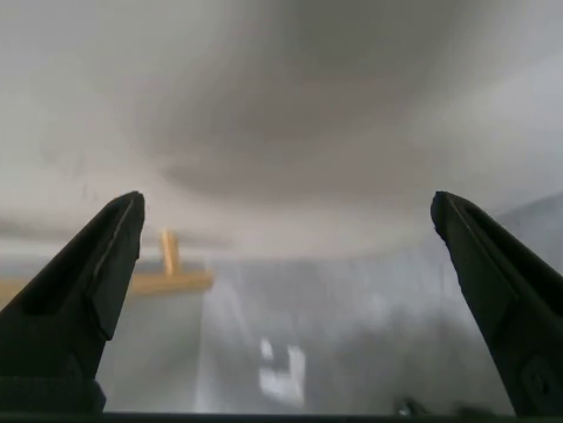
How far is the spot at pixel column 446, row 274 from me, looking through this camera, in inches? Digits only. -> 27.3
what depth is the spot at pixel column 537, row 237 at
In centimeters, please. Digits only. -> 62.8
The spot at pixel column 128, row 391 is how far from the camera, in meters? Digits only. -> 0.776
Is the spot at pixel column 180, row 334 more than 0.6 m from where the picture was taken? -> yes
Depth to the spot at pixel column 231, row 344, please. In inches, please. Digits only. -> 37.2
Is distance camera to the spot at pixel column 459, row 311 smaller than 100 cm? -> yes
